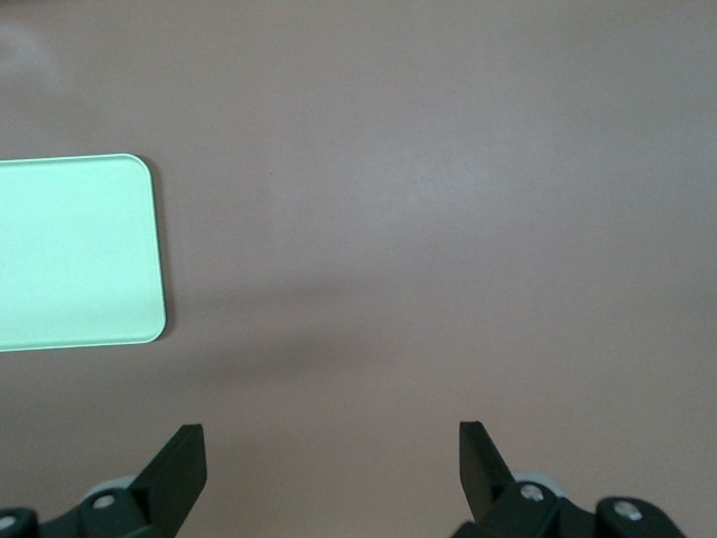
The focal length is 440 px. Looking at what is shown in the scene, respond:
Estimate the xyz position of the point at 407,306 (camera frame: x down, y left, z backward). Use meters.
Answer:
(0.051, -0.066, -0.622)

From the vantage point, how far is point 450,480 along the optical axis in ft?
2.125

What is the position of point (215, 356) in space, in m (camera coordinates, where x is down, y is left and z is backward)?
(0.125, 0.212, -0.629)

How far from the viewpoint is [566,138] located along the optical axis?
0.599 meters

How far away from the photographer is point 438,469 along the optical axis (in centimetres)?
64.6

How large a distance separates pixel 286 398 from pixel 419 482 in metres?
0.237

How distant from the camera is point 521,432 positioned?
0.640 metres

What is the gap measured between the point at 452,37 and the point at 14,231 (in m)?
0.666

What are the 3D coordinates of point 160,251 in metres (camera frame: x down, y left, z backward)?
(-0.027, 0.285, -0.613)

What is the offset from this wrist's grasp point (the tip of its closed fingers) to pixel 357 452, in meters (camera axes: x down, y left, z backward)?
(0.210, -0.006, -0.480)

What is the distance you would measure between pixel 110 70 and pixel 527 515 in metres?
0.705

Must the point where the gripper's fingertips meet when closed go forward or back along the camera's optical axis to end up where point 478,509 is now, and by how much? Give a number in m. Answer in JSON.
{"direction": "back", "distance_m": 0.039}

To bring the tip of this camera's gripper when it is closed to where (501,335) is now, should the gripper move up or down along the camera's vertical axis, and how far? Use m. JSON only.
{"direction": "down", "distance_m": 0.034}

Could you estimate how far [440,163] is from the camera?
602 mm

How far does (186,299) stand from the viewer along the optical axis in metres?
0.620

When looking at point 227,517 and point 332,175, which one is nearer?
point 332,175

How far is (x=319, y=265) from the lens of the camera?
2.020ft

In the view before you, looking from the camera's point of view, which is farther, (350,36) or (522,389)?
(522,389)

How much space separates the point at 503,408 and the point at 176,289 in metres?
0.506

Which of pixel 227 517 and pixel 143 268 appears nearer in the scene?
pixel 143 268

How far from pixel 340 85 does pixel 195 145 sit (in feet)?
0.708

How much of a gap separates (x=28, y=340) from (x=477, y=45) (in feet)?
2.492

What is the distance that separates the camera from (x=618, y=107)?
594 millimetres

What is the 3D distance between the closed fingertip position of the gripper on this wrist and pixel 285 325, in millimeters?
471

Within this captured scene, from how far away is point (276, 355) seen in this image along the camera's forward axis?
2.063 ft
